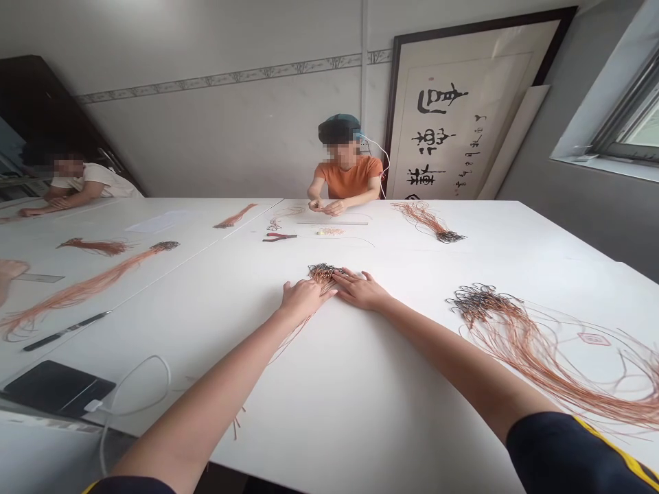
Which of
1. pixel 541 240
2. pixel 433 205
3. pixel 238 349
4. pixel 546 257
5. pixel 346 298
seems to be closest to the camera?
pixel 238 349

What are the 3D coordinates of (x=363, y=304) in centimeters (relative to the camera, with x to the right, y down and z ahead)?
(7.3, 16.2, 45.9)

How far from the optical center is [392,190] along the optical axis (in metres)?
1.992

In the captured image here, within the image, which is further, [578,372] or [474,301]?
[474,301]

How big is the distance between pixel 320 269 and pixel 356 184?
782 mm

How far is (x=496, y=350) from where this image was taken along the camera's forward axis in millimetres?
375

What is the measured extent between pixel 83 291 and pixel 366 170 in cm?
121.6

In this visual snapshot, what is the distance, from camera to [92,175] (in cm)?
154.3

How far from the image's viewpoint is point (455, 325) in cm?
42.4

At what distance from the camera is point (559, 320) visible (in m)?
0.423

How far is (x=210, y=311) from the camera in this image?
48.3 centimetres

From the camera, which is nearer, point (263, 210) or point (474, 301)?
point (474, 301)

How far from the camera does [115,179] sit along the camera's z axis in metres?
1.675

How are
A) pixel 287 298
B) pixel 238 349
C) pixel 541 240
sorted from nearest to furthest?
1. pixel 238 349
2. pixel 287 298
3. pixel 541 240

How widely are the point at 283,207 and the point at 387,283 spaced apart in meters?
0.813

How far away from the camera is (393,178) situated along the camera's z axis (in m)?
1.897

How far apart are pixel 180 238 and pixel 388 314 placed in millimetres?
877

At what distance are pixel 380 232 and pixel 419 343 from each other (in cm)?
54.6

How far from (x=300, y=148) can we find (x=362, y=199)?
1296 mm

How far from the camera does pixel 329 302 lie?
484mm

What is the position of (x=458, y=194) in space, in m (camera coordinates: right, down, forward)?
(1.125, -0.606, 1.859)

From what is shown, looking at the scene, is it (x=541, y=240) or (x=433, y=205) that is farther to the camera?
(x=433, y=205)

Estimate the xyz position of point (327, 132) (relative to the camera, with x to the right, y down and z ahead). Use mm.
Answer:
(-7, -649, 922)
